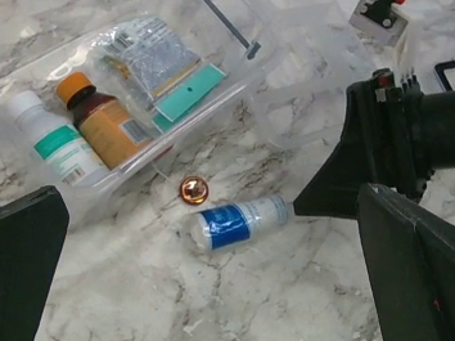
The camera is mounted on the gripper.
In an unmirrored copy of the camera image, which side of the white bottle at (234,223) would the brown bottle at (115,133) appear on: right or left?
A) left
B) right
A
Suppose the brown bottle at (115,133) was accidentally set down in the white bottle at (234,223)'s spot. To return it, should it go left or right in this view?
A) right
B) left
B
